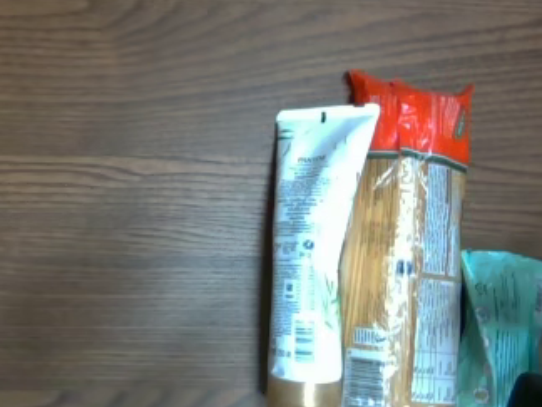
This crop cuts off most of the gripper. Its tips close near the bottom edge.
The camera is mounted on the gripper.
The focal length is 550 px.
- Verify: TCP axis passes within 4 cm of the tube at (325, 134). True or false?
- False
- camera to the tube at (325, 134) distance pls
Round it.
- Roughly 37 cm from the viewpoint.
